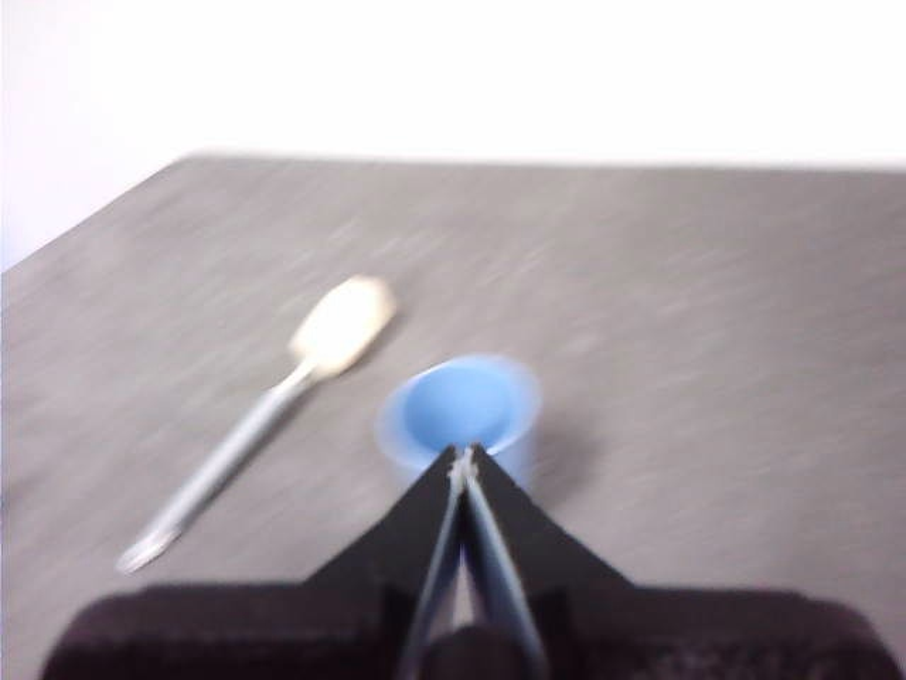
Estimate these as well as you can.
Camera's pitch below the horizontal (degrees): 40 deg
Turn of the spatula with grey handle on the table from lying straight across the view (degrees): 52 deg
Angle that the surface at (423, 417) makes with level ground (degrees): 76 deg
